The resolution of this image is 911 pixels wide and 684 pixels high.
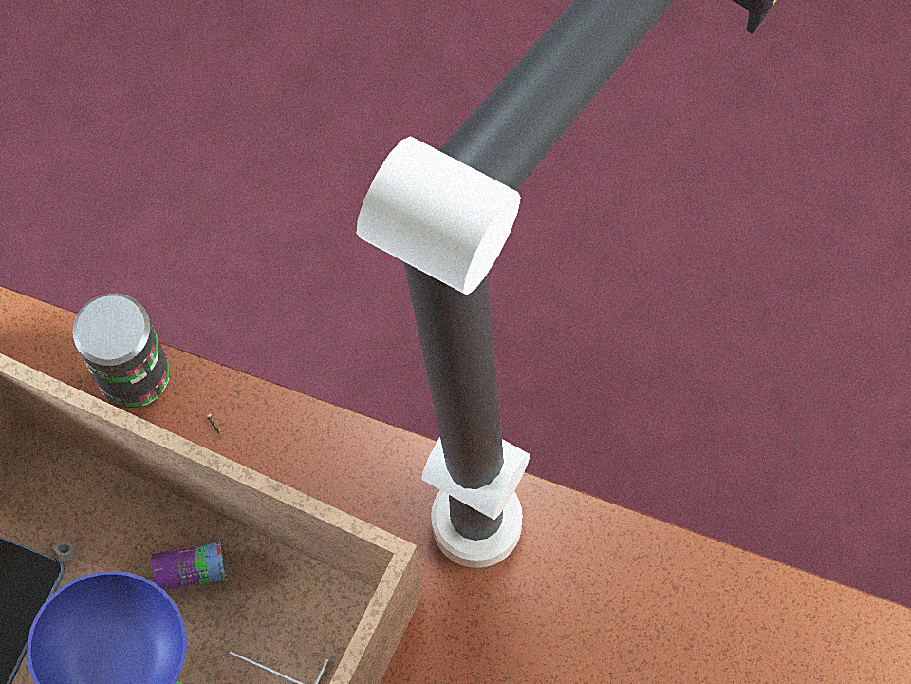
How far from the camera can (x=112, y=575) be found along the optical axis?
1.609 meters

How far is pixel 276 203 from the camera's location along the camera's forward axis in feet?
8.666

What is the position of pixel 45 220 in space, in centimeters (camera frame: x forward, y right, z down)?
(263.7, -54.3, -16.0)

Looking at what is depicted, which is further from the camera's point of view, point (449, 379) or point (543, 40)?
point (449, 379)

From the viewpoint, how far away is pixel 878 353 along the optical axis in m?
2.557

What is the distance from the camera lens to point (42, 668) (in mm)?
1583

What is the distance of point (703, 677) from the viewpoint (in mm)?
1708

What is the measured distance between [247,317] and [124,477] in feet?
2.713

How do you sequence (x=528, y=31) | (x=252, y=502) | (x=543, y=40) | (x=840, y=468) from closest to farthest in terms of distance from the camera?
(x=543, y=40) → (x=252, y=502) → (x=840, y=468) → (x=528, y=31)

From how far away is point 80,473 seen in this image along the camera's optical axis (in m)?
1.775

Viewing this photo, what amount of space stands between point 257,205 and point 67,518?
3.099 ft

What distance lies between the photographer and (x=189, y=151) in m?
2.669

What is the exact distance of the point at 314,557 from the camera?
173.6 centimetres

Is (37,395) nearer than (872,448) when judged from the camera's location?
Yes

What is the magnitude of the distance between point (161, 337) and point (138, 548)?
854 millimetres

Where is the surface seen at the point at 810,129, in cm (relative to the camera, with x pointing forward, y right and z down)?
(266.8, 47.5, -28.4)

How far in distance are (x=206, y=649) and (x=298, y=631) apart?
8.1cm
